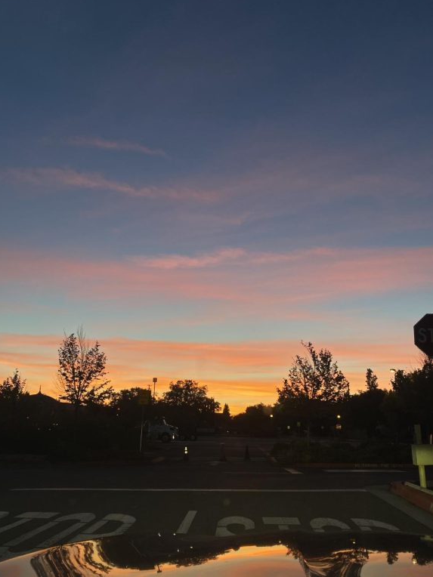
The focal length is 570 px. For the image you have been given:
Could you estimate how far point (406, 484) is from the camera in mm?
13496

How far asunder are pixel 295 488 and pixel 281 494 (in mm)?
1307

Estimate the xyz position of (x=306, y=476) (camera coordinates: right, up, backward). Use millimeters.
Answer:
(2866, -5997, -17919)

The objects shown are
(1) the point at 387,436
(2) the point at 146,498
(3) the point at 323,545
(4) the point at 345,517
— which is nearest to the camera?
(3) the point at 323,545

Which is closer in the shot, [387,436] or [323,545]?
[323,545]

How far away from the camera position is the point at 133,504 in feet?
37.7

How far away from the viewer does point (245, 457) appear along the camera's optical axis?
2693cm

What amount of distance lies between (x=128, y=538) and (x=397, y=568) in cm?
223

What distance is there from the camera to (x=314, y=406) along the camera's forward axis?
31.1 m

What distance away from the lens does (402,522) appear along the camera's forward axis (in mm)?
9830

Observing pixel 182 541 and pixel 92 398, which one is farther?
pixel 92 398

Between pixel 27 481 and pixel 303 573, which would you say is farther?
pixel 27 481

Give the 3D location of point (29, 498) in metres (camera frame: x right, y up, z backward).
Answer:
(-4.15, -4.65, -12.41)

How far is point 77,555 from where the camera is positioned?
3.77m

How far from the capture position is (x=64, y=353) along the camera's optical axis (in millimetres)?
30181

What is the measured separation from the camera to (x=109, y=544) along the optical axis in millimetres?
4232

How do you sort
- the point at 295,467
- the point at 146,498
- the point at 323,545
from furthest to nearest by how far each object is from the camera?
the point at 295,467
the point at 146,498
the point at 323,545

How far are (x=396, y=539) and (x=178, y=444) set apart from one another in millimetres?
42976

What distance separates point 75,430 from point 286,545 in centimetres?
2477

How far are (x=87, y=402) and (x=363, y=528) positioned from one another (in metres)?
23.6

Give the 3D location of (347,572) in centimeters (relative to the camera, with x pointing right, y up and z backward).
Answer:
(71, -155, -304)

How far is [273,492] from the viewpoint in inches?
532

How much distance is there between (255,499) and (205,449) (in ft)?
85.0
